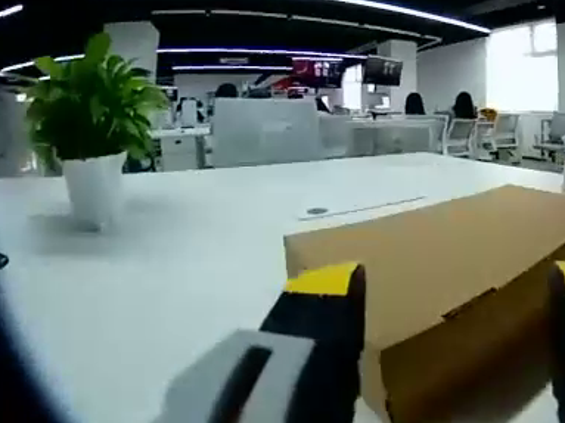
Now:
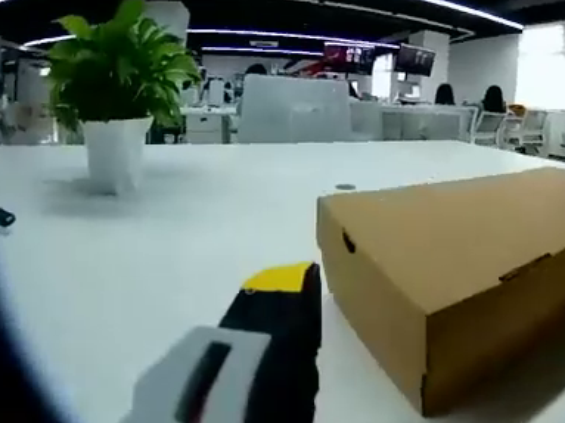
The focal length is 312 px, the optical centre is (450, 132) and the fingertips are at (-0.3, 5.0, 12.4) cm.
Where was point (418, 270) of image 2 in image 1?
[383, 303]
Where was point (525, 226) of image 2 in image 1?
[489, 248]
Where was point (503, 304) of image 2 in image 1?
[455, 331]
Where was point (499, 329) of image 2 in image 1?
[463, 348]
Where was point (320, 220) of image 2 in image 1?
[288, 258]
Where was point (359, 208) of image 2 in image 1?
[322, 246]
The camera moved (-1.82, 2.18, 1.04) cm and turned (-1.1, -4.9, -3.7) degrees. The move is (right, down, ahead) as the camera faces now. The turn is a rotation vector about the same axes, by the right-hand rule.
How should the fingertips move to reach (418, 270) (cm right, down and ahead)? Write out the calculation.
Match in image 1: (383, 303)
Lens distortion: too large to triangulate
Depth ~ 13.7 cm
Right of the camera ~ -1.5 cm
Down from the camera ~ 6.6 cm
From the fingertips = (right, down, depth) - fingertips = (-1.5, 6.6, 13.7) - (-0.3, 5.0, 12.4) = (-1.2, 1.6, 1.3) cm
If I closed now, would that point be between the fingertips? maybe
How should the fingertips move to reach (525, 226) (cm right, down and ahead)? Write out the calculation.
Match in image 1: (489, 248)
Lens distortion: too large to triangulate
Depth ~ 19.7 cm
Right of the camera ~ 5.1 cm
Down from the camera ~ 6.3 cm
From the fingertips = (right, down, depth) - fingertips = (5.1, 6.3, 19.7) - (-0.3, 5.0, 12.4) = (5.4, 1.3, 7.3) cm
If I closed now, would that point be between the fingertips? no
